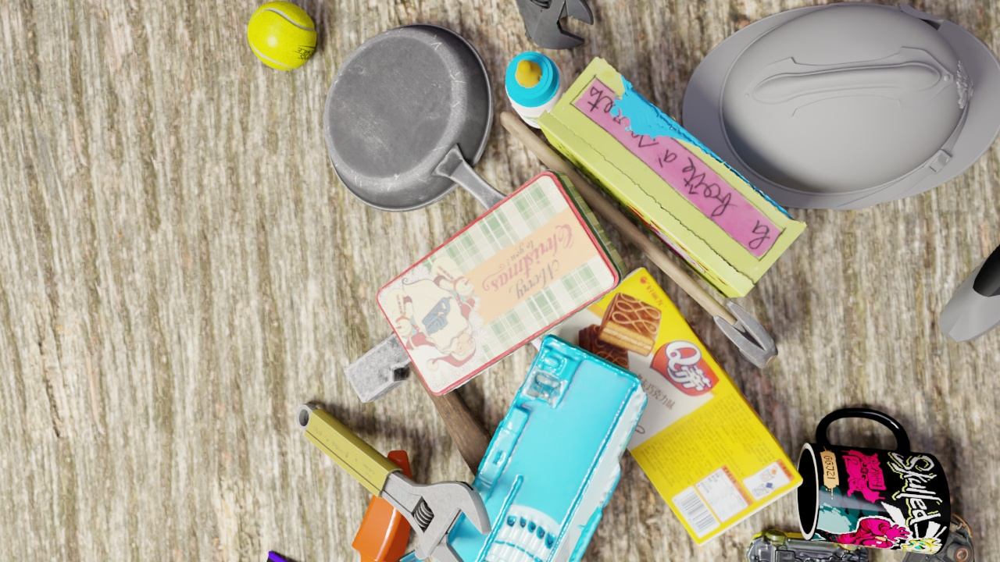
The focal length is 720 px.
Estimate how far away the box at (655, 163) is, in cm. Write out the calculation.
Edge pixels: (564, 93), (770, 267)
True size ≈ 23.3 cm
Size in the image = √((770 − 564)² + (267 − 93)²) = 270 px
Depth = focal length × true size ÷ size in the image = 720 × 23.3 ÷ 270 = 62.1 cm
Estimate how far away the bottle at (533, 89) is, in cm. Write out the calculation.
Edge pixels: (533, 51), (533, 127)
True size ≈ 6.7 cm
Size in the image = 127 − 51 = 76 px
Depth = focal length × true size ÷ size in the image = 720 × 6.7 ÷ 76 = 63.5 cm
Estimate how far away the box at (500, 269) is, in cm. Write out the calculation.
Edge pixels: (400, 343), (595, 220)
True size ≈ 19.9 cm
Size in the image = √((595 − 400)² + (343 − 220)²) = 231 px
Depth = focal length × true size ÷ size in the image = 720 × 19.9 ÷ 231 = 62.0 cm
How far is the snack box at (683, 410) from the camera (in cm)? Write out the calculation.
Edge pixels: (599, 299), (754, 514)
True size ≈ 24.0 cm
Size in the image = √((754 − 599)² + (514 − 299)²) = 265 px
Depth = focal length × true size ÷ size in the image = 720 × 24.0 ÷ 265 = 65.2 cm
